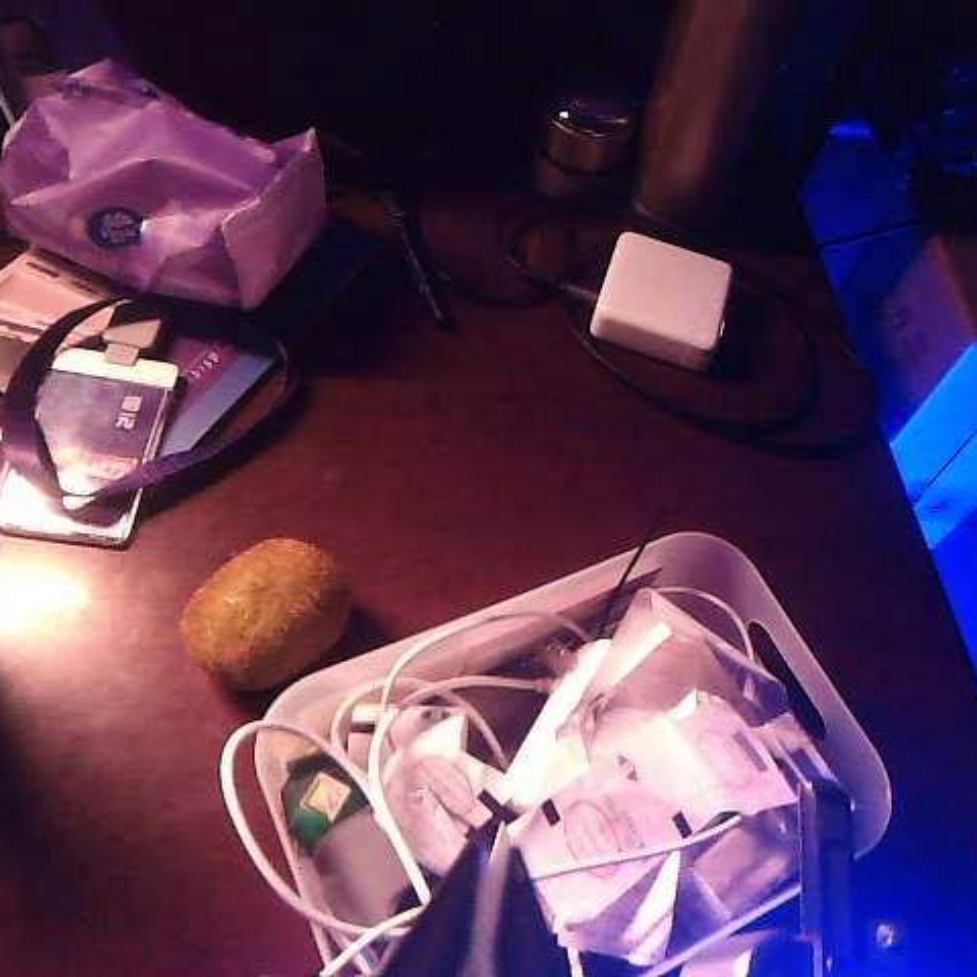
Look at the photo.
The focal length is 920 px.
how much further does the gripper need to advance to be level with the kiwi at (267,613)
[cm] Format: JSON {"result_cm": 25.5}
Camera view: the kiwi at (267,613) left or right of the gripper? Format: JSON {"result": "left"}
